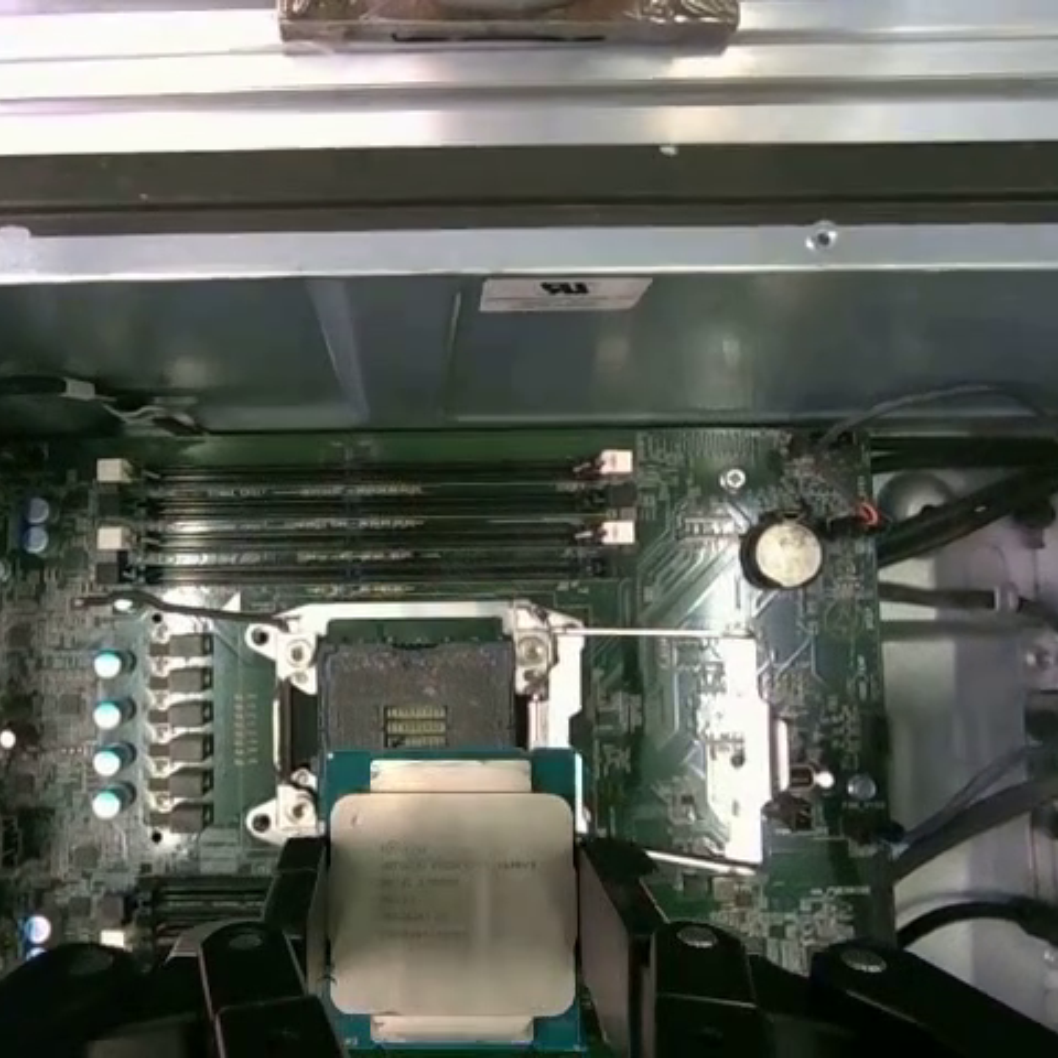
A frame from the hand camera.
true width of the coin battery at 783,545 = 24 mm
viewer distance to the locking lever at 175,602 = 268 mm
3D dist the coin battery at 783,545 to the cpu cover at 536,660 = 83 mm
